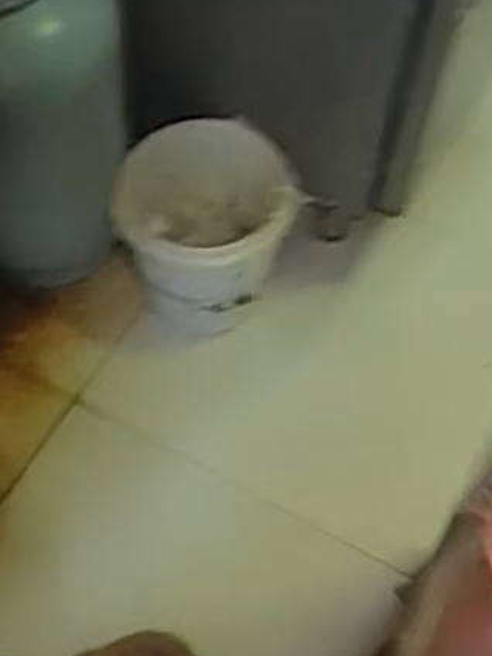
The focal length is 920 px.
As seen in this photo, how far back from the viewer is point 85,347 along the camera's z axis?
5.125 feet

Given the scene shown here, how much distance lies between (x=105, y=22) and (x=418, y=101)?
1.456 ft

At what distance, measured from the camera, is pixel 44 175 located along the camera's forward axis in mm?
1458

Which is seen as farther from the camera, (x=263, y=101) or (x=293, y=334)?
(x=293, y=334)

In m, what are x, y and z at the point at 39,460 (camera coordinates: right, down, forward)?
(-0.337, 0.214, 1.469)

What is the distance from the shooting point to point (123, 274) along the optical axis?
1579 mm

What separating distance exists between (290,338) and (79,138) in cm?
50.5

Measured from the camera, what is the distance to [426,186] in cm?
184.4

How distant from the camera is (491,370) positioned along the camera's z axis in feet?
5.321

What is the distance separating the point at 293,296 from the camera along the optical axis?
1.705 m

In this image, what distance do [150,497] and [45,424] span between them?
0.216m

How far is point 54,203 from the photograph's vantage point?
1.491 meters

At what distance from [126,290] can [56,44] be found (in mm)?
422

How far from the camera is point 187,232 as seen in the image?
1666 mm

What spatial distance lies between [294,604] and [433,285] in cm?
66.2

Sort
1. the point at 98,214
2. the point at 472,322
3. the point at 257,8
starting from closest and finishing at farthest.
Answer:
the point at 257,8, the point at 98,214, the point at 472,322

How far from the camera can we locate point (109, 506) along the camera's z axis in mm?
1450

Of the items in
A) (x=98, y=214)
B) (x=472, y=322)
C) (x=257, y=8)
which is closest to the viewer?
(x=257, y=8)

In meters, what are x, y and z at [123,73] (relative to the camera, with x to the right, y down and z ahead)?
(-0.186, -0.375, 1.426)

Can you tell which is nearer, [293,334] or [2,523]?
[2,523]

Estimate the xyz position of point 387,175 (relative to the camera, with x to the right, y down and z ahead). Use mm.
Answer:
(211, -226, 1472)

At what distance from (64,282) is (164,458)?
357mm
